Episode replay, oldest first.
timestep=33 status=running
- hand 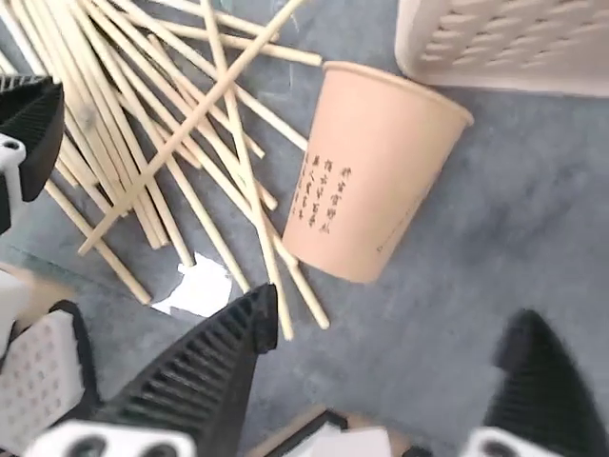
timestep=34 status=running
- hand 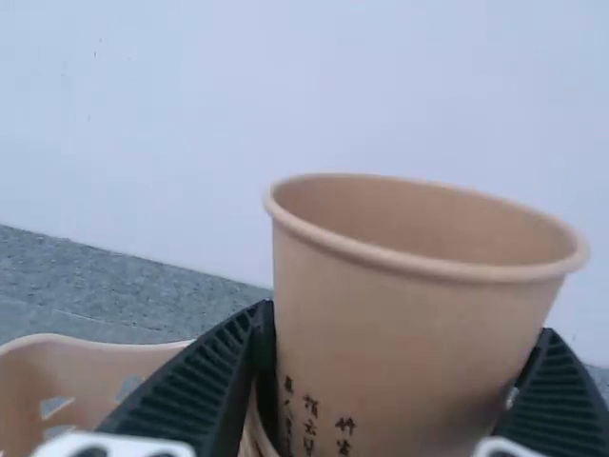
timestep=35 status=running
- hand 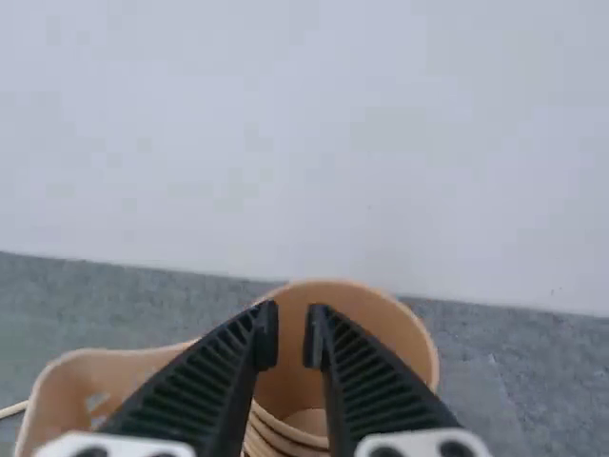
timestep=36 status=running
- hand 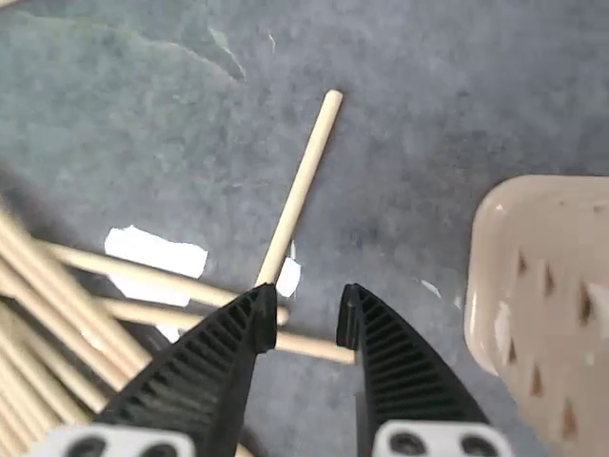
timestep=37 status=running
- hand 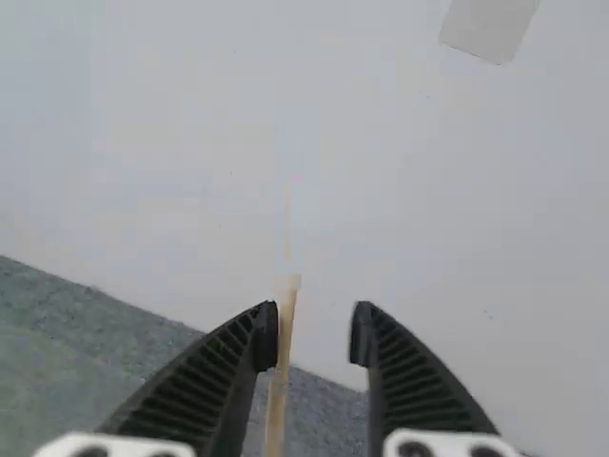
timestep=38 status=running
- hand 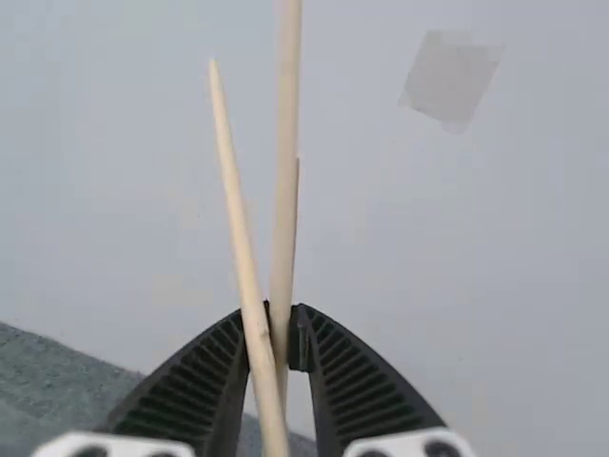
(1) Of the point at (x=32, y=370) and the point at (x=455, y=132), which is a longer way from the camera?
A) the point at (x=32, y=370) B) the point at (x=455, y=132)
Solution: A) the point at (x=32, y=370)
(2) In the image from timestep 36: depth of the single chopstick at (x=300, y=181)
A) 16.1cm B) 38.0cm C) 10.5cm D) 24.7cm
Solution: A) 16.1cm
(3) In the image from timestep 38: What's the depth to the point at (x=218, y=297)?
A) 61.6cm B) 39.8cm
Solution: B) 39.8cm
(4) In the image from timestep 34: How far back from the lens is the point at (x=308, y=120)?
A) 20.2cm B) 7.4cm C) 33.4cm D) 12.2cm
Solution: C) 33.4cm
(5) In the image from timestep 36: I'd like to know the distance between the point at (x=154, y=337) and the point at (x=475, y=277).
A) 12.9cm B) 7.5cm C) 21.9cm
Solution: A) 12.9cm
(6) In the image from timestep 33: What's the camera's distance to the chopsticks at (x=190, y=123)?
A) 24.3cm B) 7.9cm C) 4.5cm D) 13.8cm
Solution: A) 24.3cm
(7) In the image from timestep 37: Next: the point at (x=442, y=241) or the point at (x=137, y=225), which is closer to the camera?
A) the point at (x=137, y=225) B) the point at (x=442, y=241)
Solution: B) the point at (x=442, y=241)
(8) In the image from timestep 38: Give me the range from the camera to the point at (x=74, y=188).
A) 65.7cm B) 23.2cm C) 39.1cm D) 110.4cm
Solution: C) 39.1cm
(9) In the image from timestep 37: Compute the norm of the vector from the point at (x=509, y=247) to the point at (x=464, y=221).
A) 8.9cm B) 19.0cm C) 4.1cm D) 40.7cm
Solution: C) 4.1cm
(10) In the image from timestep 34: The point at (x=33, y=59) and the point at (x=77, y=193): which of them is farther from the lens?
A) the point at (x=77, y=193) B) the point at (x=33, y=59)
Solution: A) the point at (x=77, y=193)
